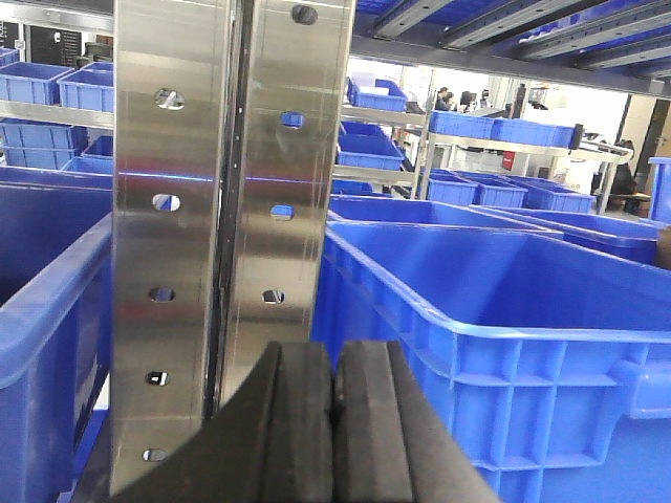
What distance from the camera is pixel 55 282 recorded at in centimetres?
24.8

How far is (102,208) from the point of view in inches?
23.29

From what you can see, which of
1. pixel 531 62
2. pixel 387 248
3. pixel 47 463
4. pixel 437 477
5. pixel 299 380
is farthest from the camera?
pixel 531 62

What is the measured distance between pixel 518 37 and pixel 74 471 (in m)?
1.01

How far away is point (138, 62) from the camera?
8.89 inches

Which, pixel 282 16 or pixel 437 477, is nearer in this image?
pixel 437 477

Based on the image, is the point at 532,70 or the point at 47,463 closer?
the point at 47,463

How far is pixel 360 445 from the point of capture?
0.256ft

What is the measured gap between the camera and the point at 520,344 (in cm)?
26.5

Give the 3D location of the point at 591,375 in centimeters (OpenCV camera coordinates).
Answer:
(14.3, 7.9, 27.8)

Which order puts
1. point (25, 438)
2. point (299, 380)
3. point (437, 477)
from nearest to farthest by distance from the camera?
point (437, 477)
point (299, 380)
point (25, 438)

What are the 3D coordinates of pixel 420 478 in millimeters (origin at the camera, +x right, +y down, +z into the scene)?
(13, 34, 71)

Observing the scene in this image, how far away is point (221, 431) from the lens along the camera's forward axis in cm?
8.1

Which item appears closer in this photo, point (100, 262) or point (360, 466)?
point (360, 466)

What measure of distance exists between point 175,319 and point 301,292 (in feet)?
0.21

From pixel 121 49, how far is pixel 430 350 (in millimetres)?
220

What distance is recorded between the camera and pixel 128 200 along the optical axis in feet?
0.80

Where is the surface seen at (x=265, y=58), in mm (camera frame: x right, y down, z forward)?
(-26, -77, 238)

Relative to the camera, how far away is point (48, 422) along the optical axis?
256mm

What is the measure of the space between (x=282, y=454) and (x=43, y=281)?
211 mm

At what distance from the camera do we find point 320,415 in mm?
89

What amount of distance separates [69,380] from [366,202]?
87.5cm

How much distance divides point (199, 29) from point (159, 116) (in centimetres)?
4.2
